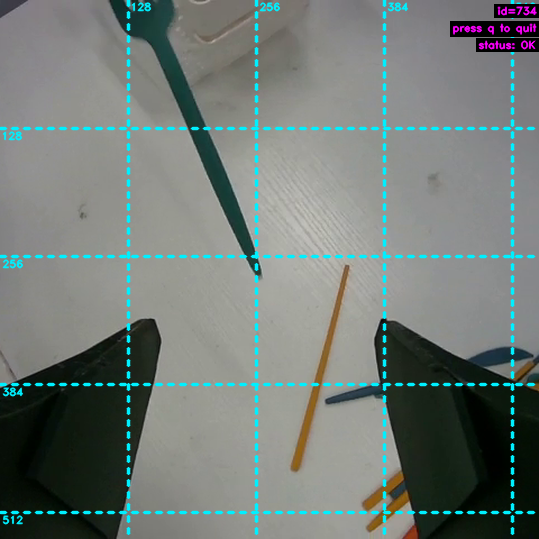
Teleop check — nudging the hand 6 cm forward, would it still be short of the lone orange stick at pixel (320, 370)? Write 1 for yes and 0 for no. 1
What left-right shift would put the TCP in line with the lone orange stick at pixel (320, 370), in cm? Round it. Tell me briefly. Looks like 5 cm to the right.
